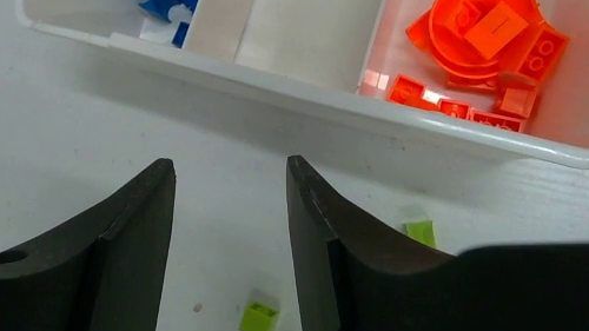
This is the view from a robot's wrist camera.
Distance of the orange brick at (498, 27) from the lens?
21.1 cm.
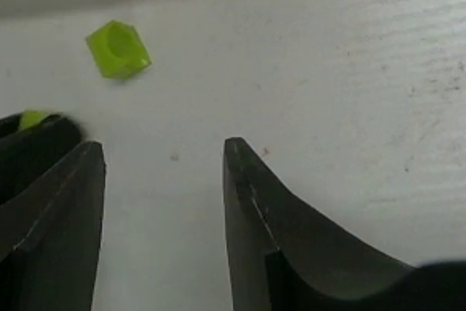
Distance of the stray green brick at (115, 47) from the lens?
22.1 cm.
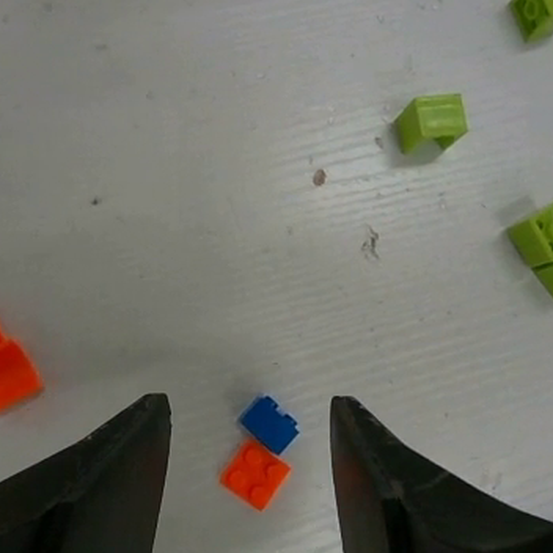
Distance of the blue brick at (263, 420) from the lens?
18.3 cm.
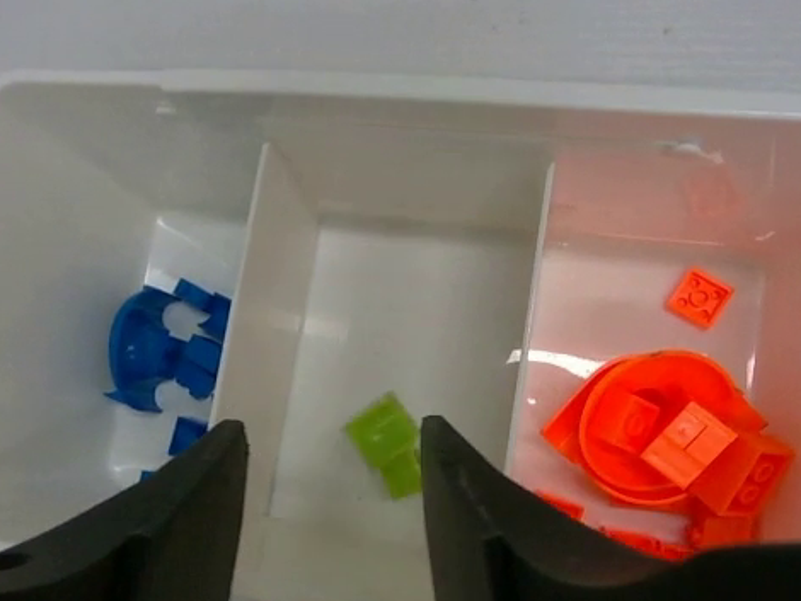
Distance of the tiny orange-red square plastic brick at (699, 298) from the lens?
23.2 cm.
